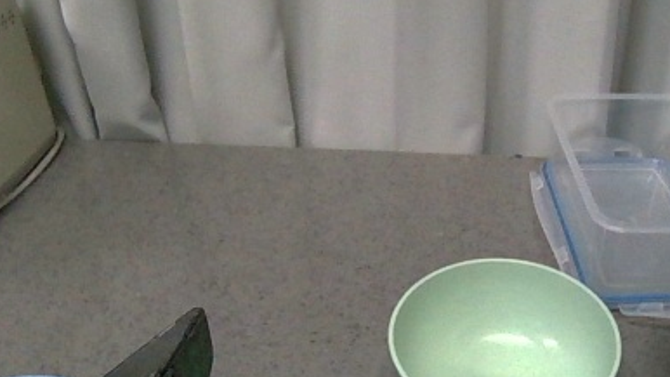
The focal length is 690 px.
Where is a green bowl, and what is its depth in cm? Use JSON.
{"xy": [504, 344], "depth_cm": 45.9}
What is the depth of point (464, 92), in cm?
67.1
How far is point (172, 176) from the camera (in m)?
0.678
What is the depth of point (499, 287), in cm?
46.0
